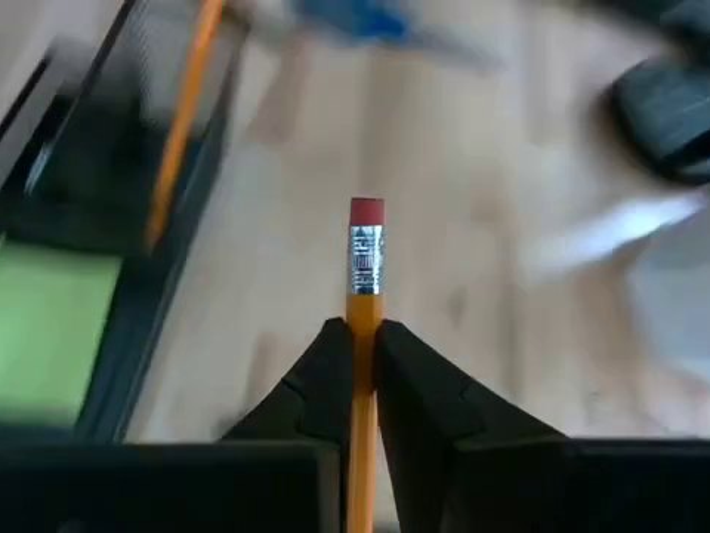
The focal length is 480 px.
Q: Determine whether the eraser at (366,212) is located at a distance greater than 0.07 m from the camera.
[1] Yes [2] No
A: 1
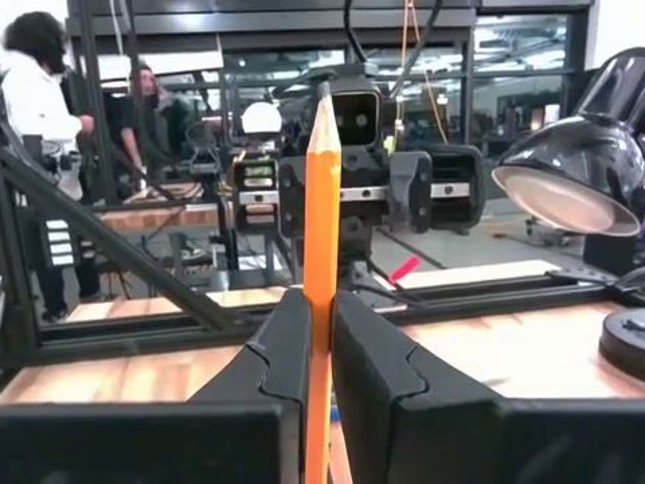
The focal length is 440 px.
Q: Determine whether the surface at (98,334) is located at a distance greater than 0.8 m from the camera.
[1] Yes [2] No
A: 2
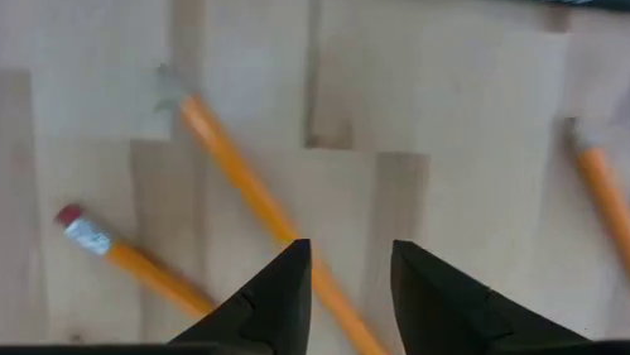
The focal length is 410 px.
Q: Determine whether the orange pencils at (249,193) is located at a distance greater than 0.3 m from the camera.
[1] Yes [2] No
A: 2
